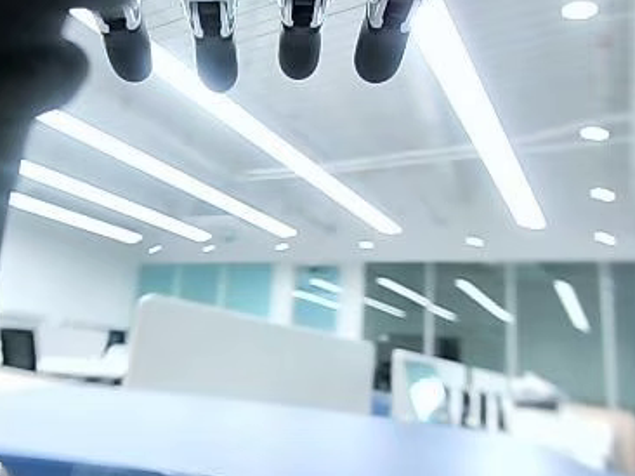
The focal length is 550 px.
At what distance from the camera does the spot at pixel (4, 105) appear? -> 51 millimetres from the camera.
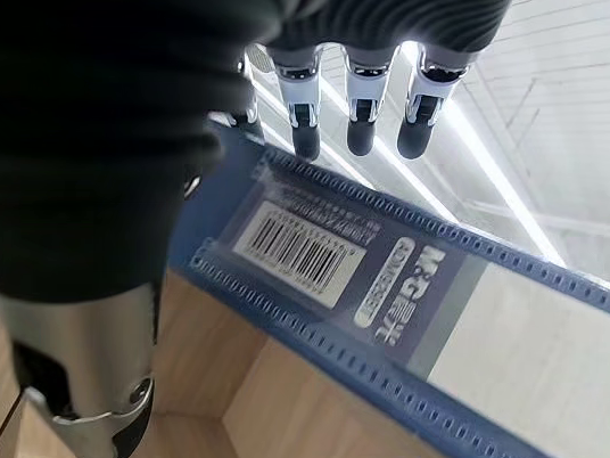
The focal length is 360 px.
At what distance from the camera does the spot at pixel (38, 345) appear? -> 63 millimetres from the camera.
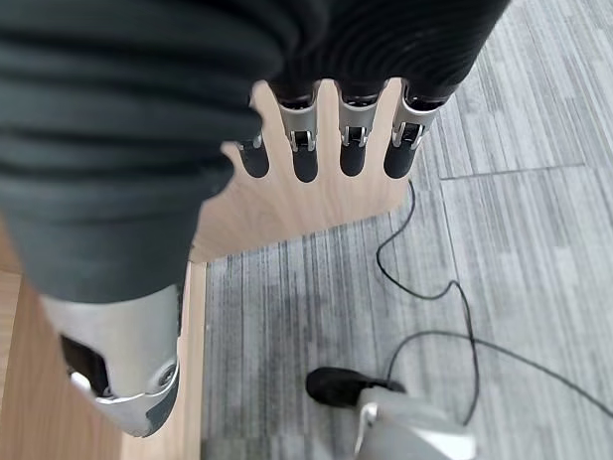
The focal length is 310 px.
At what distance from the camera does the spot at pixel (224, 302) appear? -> 630 millimetres from the camera.
